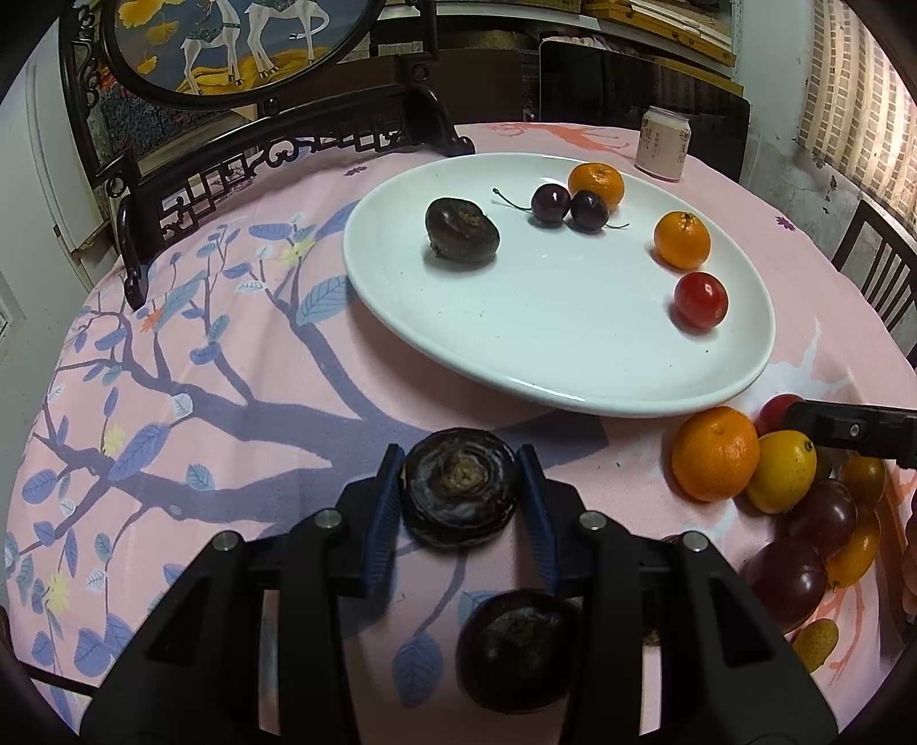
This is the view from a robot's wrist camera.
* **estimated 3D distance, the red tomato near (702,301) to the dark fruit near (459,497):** 149 mm.
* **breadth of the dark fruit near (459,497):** 35 mm.
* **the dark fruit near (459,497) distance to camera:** 99 mm.
